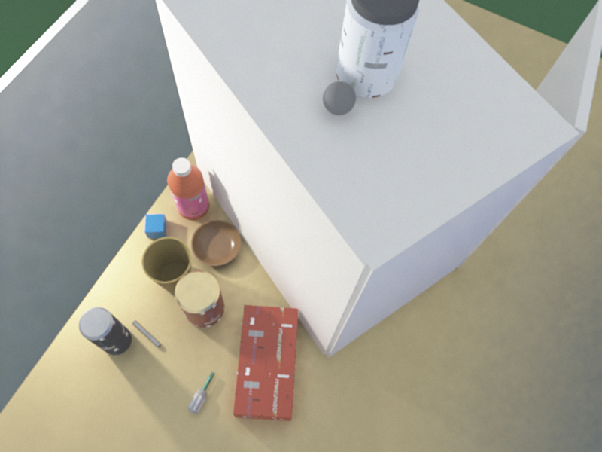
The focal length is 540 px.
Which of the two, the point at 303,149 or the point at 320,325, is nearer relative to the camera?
the point at 303,149

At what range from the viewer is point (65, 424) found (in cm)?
91.4

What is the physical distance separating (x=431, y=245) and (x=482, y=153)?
12.1cm

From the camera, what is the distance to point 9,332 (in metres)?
1.476

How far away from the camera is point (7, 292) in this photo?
4.534ft

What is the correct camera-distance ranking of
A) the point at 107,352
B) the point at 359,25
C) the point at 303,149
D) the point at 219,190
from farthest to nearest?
the point at 219,190 > the point at 107,352 > the point at 303,149 > the point at 359,25

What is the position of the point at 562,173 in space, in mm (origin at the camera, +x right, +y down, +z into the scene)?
(557, -111, 1160)

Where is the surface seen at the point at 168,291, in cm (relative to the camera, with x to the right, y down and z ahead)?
(-24.6, 12.1, 101.2)

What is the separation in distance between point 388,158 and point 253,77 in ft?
0.606

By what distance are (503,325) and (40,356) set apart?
138.9 centimetres

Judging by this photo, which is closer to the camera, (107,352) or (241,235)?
(107,352)

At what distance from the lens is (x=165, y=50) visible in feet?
5.040

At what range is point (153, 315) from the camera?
0.996 m

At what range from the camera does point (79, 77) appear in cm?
124.9

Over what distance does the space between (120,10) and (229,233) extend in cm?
62.8

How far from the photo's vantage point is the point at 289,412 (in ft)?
2.889

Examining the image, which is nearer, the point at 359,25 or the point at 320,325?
the point at 359,25

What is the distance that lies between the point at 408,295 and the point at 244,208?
0.321 metres

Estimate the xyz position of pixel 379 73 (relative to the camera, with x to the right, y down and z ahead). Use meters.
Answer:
(0.085, -0.164, 0.586)

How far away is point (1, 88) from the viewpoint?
1059 mm

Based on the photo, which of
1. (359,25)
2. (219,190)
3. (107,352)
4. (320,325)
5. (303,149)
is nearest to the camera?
(359,25)

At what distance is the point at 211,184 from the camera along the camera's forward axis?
105.6 cm

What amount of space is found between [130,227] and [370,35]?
58.38 inches
